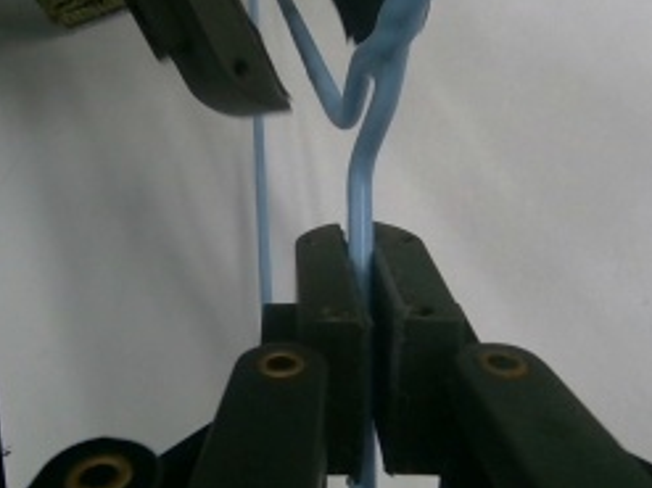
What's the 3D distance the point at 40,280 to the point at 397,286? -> Just about 197 mm.
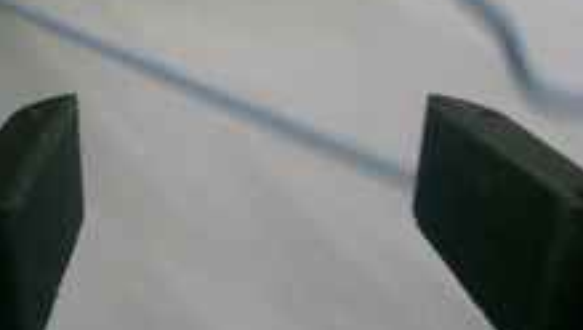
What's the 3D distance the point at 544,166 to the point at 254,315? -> Just about 173 mm.
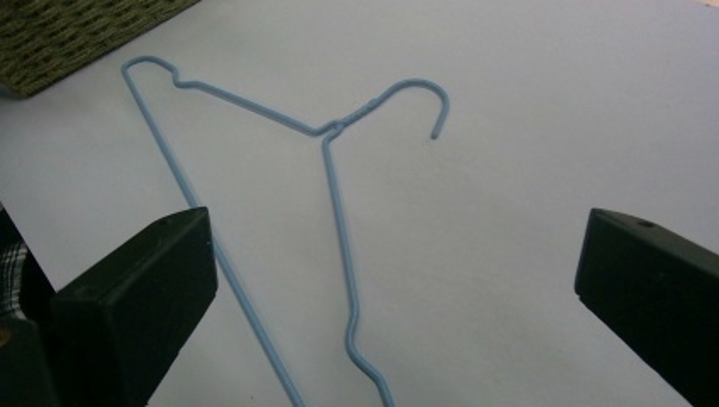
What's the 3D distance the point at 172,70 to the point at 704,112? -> Just about 418 mm.
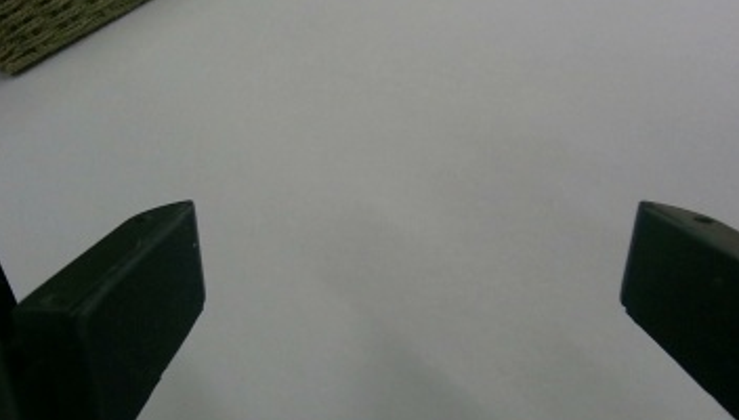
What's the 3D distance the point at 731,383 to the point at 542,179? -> Just about 161 mm.
